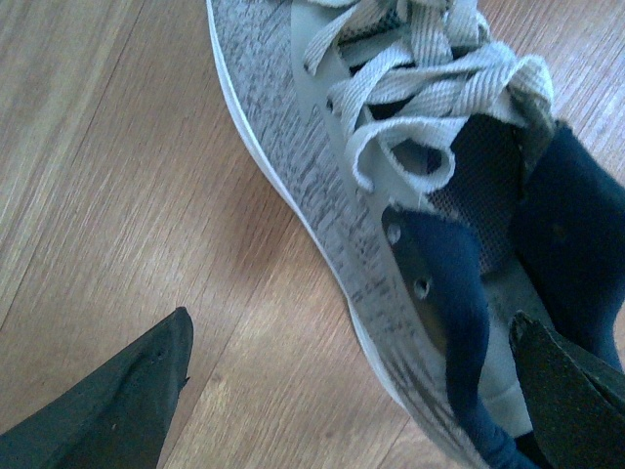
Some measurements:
**Question:** Let me know whether point x=19, y=57 is farther from the camera than 10in. Answer yes or no.
**Answer:** no

**Question:** Between the wooden floor at x=89, y=147 and point x=19, y=57, how far is it? Reply in plain English.
**Answer:** 1.9in

**Question:** The wooden floor at x=89, y=147 is how far from the camera? Reply in plain English.
**Answer:** I'd say 7.0in.

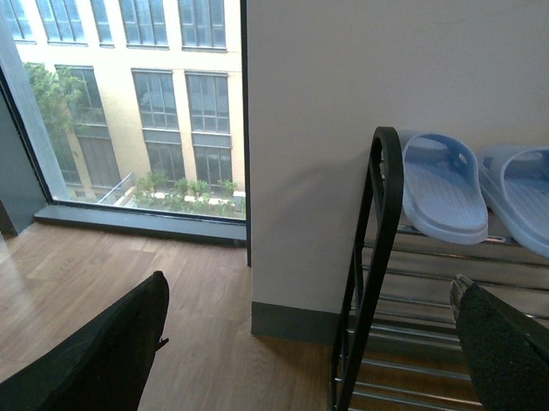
**Question:** Let me know whether point x=294, y=121 is farther from the camera than 30in. Answer yes or no.
**Answer:** no

**Question:** Between point x=77, y=222 and point x=298, y=112, how far is it? Reply in plain English.
**Answer:** 38.5in

**Question:** Point x=298, y=112 is how far from the camera? Reply in plain English.
**Answer:** I'd say 20.5in.

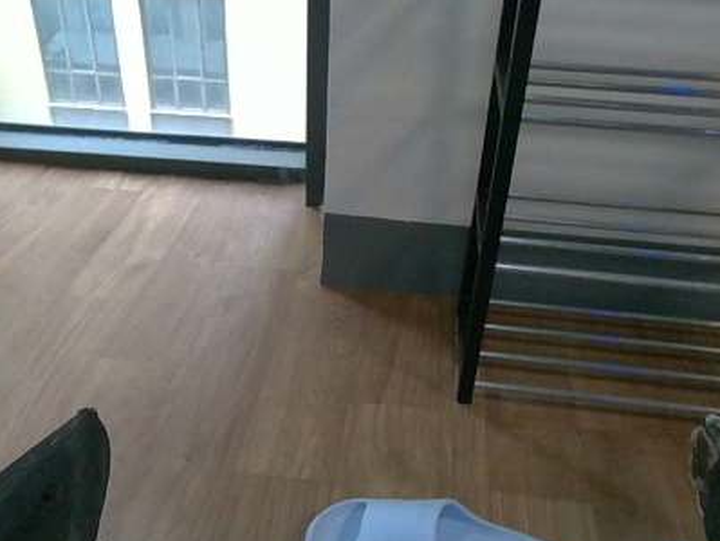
**Question:** Let me know whether point x=161, y=388 is farther from the camera than 50in. Answer yes or no.
**Answer:** no

**Question:** Between point x=175, y=338 and the rack at x=504, y=114, how far is it? Reply in plain English.
**Answer:** 19.2in

**Question:** The rack at x=504, y=114 is how far from the camera? Reply in plain English.
**Answer:** I'd say 24.1in.

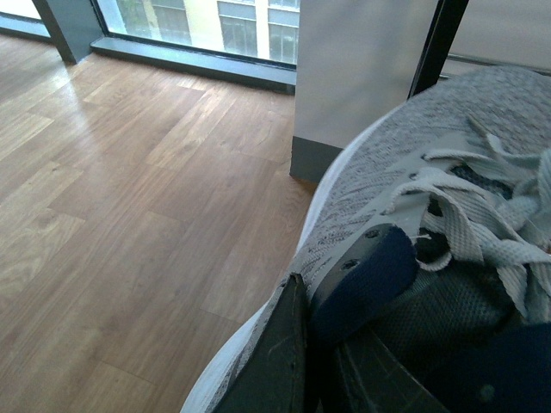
**Question:** Let me know whether the grey sneaker at x=405, y=198 is farther from the camera than 7.3in. Answer yes or no.
**Answer:** no

**Question:** Between point x=514, y=126 and point x=112, y=293, how far is it? Reply in plain English.
**Answer:** 29.2in

**Question:** Point x=112, y=293 is how far from the camera? Reply in plain English.
**Answer:** I'd say 27.8in.

